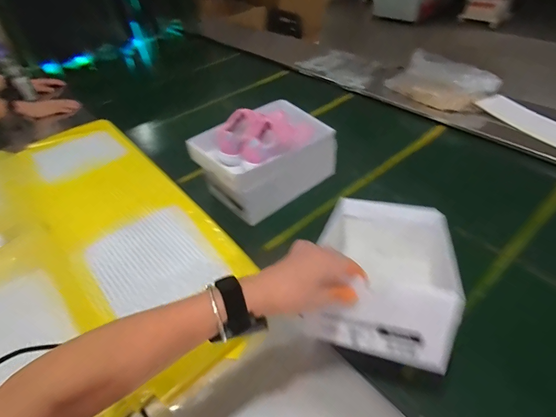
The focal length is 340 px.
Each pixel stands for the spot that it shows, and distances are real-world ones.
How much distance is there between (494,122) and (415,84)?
0.903 feet

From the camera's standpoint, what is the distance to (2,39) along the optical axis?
6.095 feet

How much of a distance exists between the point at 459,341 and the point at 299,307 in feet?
1.72

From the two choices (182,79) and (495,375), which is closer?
(495,375)

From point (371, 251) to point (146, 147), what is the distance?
978mm

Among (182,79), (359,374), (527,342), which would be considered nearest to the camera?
(359,374)

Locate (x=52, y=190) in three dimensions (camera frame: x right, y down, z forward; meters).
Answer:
(-0.556, -0.044, 0.848)

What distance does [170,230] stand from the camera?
2.277 ft

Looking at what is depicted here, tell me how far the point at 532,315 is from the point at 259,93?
3.775 feet

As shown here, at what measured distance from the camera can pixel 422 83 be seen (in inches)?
45.28

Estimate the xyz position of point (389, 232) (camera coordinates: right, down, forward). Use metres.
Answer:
(0.207, 0.045, 0.639)

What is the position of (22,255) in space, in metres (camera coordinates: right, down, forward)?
(-0.586, 0.108, 0.791)

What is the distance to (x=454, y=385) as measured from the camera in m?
0.70

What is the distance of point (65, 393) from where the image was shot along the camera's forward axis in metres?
0.28

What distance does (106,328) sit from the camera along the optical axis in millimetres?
323

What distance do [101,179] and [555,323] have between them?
1.05 meters

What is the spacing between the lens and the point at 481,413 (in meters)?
0.65

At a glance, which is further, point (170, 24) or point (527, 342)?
point (170, 24)

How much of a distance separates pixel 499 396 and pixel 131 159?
976mm

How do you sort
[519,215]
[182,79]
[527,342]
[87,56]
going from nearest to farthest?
1. [527,342]
2. [519,215]
3. [182,79]
4. [87,56]

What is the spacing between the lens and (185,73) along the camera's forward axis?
164.9 centimetres

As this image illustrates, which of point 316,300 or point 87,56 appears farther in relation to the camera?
point 87,56

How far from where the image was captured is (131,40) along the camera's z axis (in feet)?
7.21
